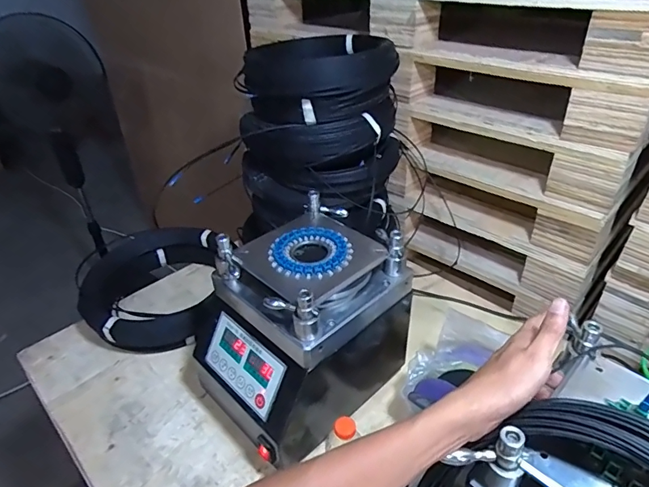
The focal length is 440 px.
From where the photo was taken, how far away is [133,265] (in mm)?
1010

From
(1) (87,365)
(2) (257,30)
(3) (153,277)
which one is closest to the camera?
(1) (87,365)

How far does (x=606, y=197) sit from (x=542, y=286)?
245mm

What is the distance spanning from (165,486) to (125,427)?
0.434ft

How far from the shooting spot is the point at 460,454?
382mm

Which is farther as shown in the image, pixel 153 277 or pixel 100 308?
pixel 153 277

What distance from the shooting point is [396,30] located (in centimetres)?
97.7

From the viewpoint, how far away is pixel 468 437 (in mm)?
376

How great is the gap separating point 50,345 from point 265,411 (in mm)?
532

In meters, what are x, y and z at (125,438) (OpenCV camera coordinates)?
(-0.320, 0.313, 0.714)

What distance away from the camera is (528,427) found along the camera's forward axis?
0.373 meters

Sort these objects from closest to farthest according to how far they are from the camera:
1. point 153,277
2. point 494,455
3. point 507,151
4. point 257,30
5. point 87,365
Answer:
point 494,455 < point 87,365 < point 507,151 < point 153,277 < point 257,30

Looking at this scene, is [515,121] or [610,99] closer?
[610,99]

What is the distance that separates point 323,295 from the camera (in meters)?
0.573

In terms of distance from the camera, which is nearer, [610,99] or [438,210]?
[610,99]

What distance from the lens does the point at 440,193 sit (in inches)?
43.21

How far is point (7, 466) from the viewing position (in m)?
1.439

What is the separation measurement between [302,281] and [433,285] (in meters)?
0.500

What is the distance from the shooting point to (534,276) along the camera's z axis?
97.6cm

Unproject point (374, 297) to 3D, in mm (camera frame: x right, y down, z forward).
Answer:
(71, 76, 622)

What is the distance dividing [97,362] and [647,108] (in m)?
1.045

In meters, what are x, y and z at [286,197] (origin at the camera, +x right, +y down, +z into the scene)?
(-0.081, -0.096, 0.939)

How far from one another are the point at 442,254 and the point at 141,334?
73.8cm
